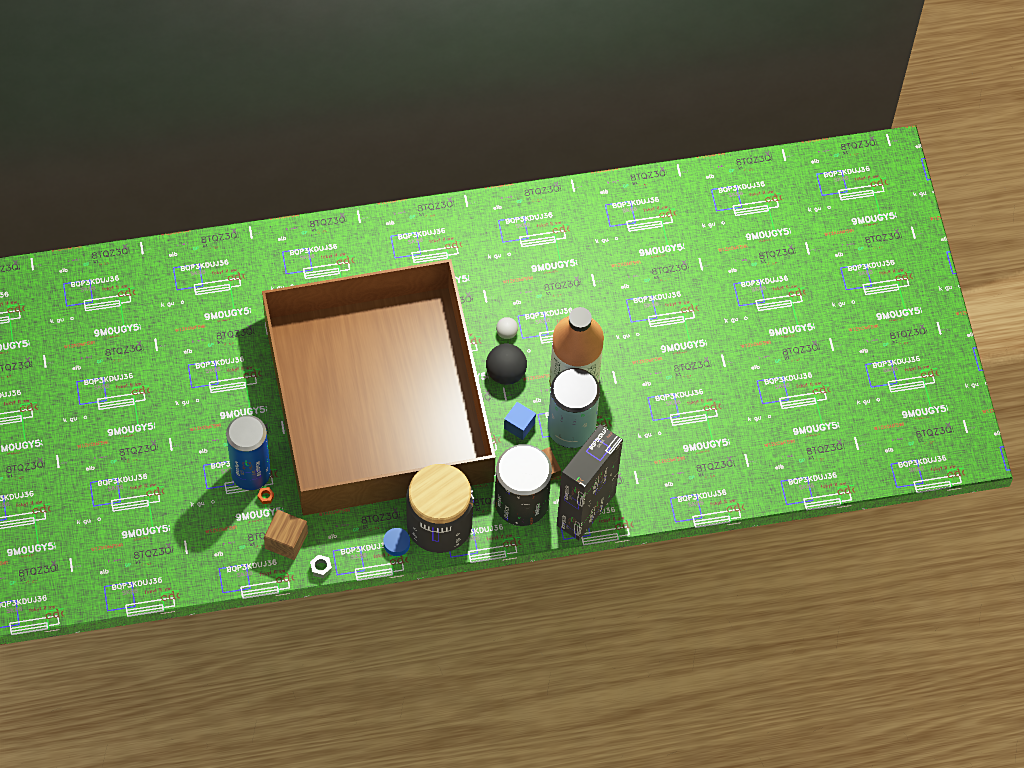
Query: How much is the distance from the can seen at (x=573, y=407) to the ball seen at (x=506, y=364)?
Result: 0.15 metres
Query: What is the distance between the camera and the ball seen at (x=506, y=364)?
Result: 4.30 metres
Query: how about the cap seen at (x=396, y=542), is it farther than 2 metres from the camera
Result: Yes
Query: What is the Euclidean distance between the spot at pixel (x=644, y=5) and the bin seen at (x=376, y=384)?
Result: 0.64 metres
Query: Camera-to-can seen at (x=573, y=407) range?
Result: 4.20 metres
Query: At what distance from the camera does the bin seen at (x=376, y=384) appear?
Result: 4.34 metres
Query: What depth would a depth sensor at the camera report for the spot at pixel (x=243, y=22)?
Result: 4.17 metres
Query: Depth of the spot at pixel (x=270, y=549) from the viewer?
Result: 4.22 metres
